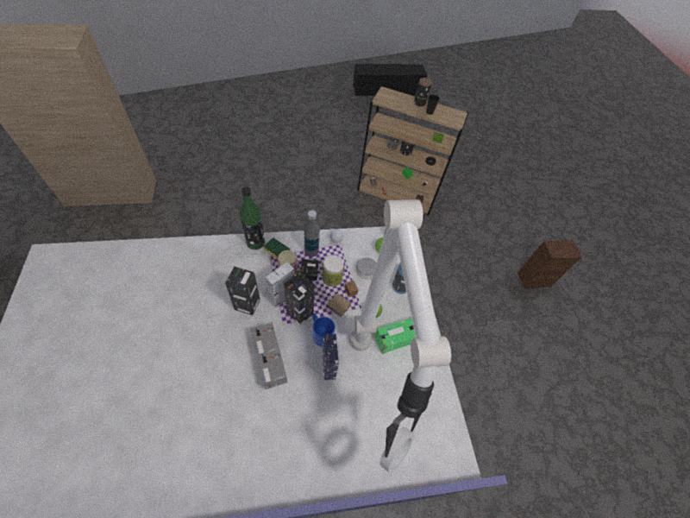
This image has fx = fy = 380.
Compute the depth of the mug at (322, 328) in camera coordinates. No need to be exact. 4 feet from the camera.
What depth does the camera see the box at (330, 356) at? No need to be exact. Approximately 4 feet.
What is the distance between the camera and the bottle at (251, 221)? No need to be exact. About 5 feet from the camera.
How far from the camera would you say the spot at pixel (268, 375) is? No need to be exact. The depth is 4 feet.
